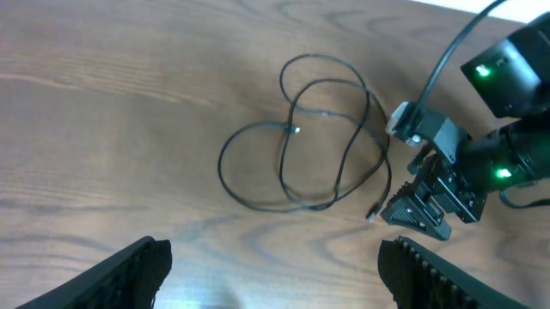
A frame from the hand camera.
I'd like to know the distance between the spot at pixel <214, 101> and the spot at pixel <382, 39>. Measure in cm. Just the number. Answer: 38.8
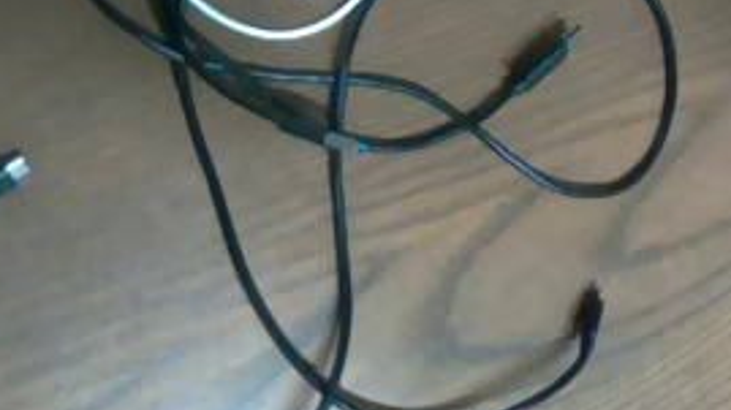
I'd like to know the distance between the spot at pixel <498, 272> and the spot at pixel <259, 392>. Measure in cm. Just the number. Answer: 11.6
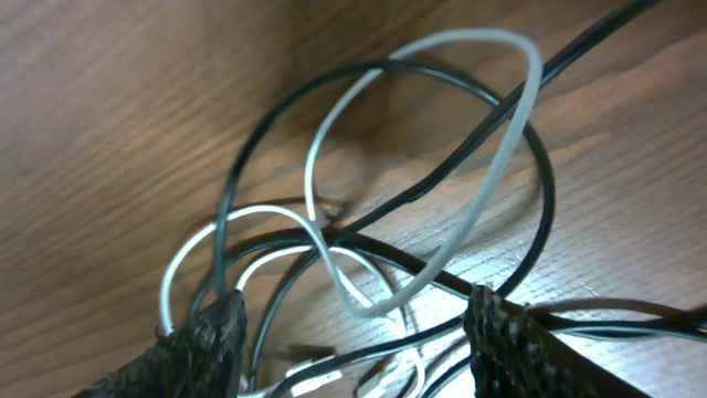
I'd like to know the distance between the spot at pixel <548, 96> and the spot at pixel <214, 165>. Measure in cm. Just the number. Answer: 15.9
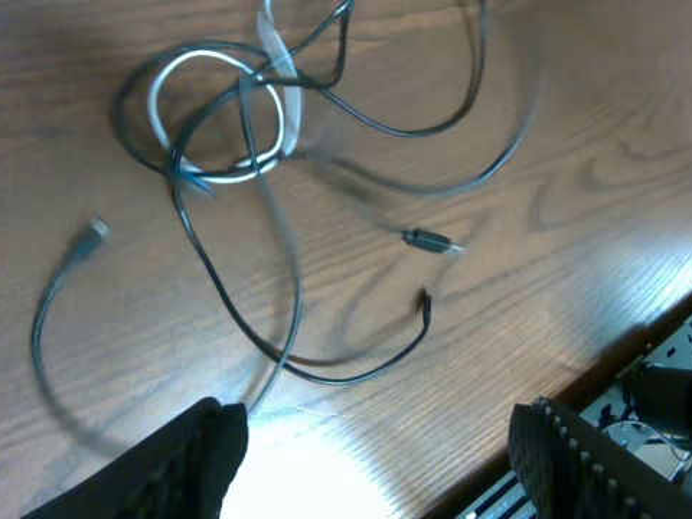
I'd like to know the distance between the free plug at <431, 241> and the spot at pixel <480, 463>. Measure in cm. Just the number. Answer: 20.2
